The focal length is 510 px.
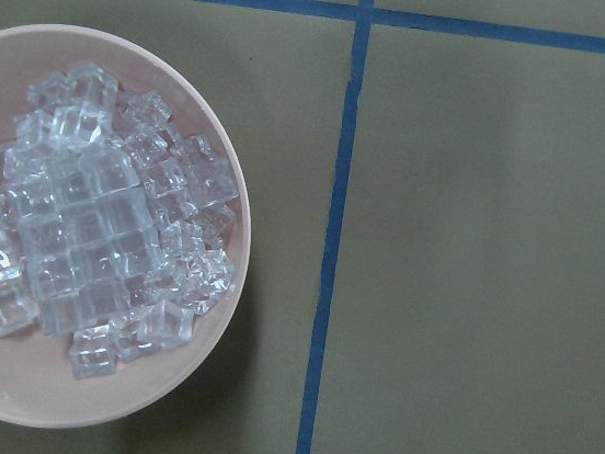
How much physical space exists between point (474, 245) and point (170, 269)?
0.198 meters

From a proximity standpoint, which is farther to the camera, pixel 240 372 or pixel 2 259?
pixel 240 372

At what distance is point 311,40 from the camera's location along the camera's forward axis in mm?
339

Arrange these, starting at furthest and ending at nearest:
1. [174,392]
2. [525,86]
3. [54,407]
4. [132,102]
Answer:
[174,392] > [525,86] > [132,102] > [54,407]

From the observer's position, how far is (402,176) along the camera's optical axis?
340 millimetres

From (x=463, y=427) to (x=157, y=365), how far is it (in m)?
0.209

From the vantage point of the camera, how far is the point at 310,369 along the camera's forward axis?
1.149 ft

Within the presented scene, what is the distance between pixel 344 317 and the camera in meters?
0.347

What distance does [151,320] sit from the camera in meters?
0.305

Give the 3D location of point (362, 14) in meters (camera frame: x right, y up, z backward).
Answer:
(0.040, 0.142, -0.337)

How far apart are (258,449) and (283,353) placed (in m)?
0.069

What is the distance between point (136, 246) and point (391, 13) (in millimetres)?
222

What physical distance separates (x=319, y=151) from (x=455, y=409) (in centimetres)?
20.0

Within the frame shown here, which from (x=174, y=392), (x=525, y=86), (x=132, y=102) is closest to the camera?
(x=132, y=102)

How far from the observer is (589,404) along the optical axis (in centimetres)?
34.0

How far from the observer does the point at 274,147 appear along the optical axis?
1.130 ft

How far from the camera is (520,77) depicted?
1.091 ft

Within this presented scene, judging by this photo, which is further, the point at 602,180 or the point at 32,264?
the point at 602,180

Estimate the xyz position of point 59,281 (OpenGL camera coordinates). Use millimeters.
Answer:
(-140, -31, -298)

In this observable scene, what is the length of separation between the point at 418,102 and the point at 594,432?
0.257 meters

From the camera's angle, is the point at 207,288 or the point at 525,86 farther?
the point at 525,86

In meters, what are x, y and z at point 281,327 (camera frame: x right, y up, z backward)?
(-0.015, -0.069, -0.350)

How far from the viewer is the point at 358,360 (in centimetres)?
34.8
